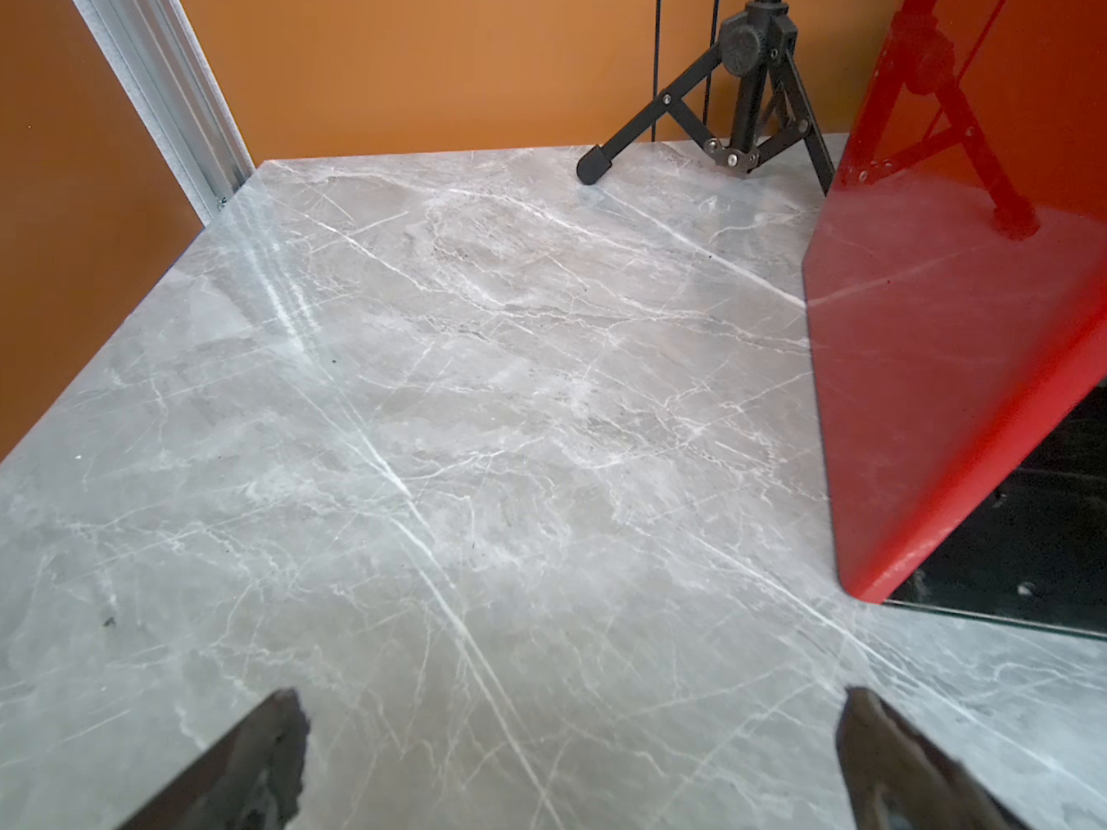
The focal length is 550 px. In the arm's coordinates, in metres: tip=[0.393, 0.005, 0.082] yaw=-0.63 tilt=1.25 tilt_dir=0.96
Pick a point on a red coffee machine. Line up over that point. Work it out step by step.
Red coffee machine: pixel (998, 306)
Where the gripper would land: (591, 811)
Gap right in the image ~ 0.093 m
Gap up in the image ~ 0.066 m
Image right, in the arm's axes = (cos(yaw), sin(yaw)) = (cos(-0.63), sin(-0.63)) = (0.808, -0.589)
Image up, in the arm's axes = (-sin(yaw), cos(yaw)) = (0.589, 0.808)
Move = gap right * image right + gap up * image up = 0.093 * (0.808, -0.589) + 0.066 * (0.589, 0.808) = (0.114, -0.001) m
Goal = tip + move = (0.393, 0.005) + (0.114, -0.001) = (0.507, 0.004) m
Distance to move = sqrt(0.114**2 + (-0.001)**2) = 0.114 m
Lined up to begin with (within 0.02 m)? 0.114 >= 0.02, so no
